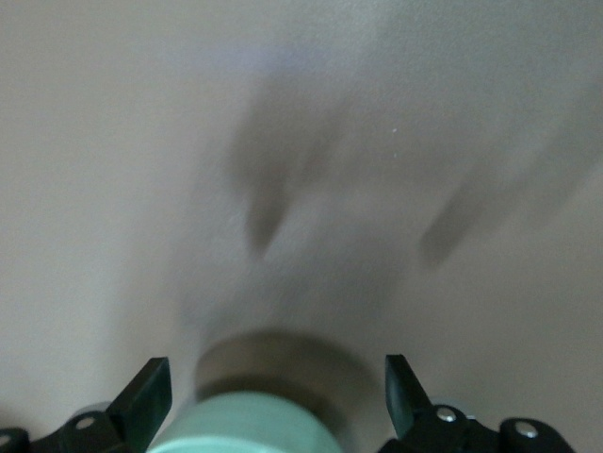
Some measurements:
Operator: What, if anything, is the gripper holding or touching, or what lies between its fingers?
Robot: A rounded, pale-green object between its fingers.
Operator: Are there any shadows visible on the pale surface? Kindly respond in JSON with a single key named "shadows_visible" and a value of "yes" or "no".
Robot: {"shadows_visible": "yes"}
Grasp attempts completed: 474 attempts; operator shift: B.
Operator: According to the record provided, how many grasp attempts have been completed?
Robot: A total of 474 grasp attempts have been completed.
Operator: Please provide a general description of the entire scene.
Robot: The photo shows a plain, pale grey surface with several soft, dark shadows cast across it. At the bottom edge, a smooth, rounded, pale-green object is partly visible between two black gripper fingers fitted with metallic screws.
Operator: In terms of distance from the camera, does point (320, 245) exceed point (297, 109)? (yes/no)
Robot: Yes.
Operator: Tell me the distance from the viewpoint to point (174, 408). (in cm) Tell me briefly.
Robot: About 25.6 centimetres from the camera.
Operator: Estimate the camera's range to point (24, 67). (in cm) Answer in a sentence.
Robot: I'd estimate 17.6 centimetres.
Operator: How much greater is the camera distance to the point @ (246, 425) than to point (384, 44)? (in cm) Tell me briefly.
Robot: 4.1 centimetres behind.
